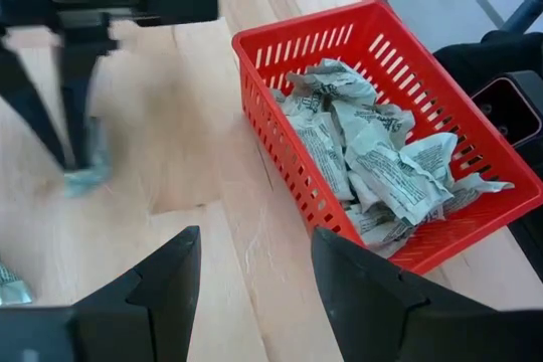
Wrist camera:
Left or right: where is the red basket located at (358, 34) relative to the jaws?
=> Easy: right.
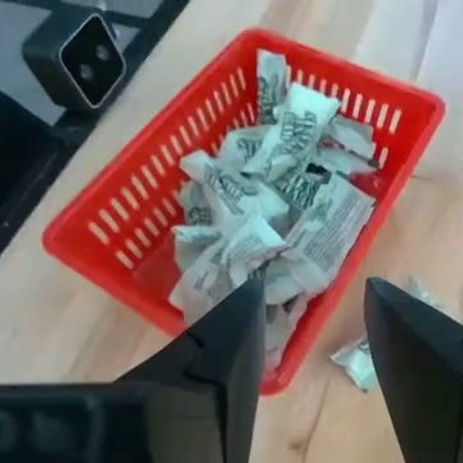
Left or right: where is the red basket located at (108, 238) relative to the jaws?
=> Easy: left.
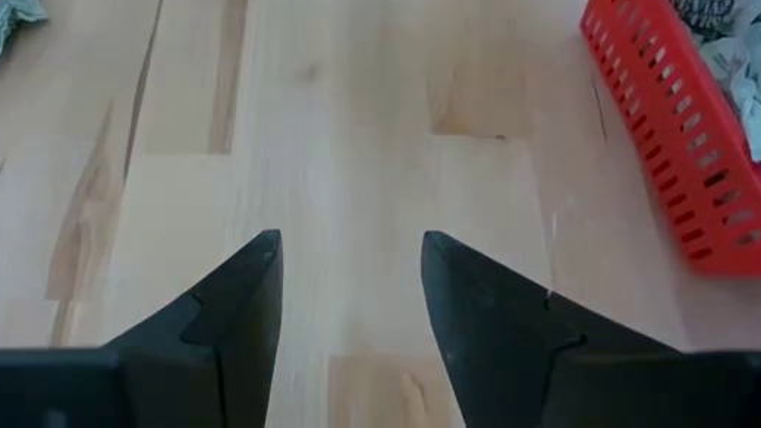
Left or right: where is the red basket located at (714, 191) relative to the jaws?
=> Easy: right.
